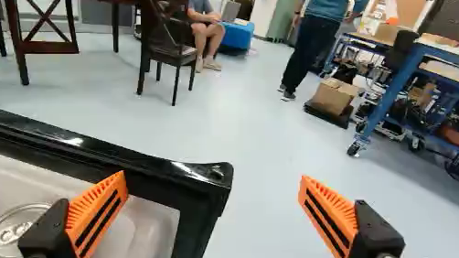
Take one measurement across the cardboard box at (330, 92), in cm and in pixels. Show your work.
Actual span ≈ 39.9 cm
Endpoints: (318, 86), (349, 103)
Span in pixels = √((349 − 318)² + (103 − 86)²) = 35 px
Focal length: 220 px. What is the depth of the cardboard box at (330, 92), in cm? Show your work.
Depth = focal length × actual span ÷ span in pixels = 220 × 39.9 ÷ 35 = 250.8 cm
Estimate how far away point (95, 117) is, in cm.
154.9
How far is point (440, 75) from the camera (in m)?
1.534
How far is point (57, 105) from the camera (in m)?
1.564
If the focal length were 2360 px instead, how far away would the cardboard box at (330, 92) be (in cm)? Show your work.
Depth = focal length × actual span ÷ span in pixels = 2360 × 39.9 ÷ 35 = 2690.4 cm
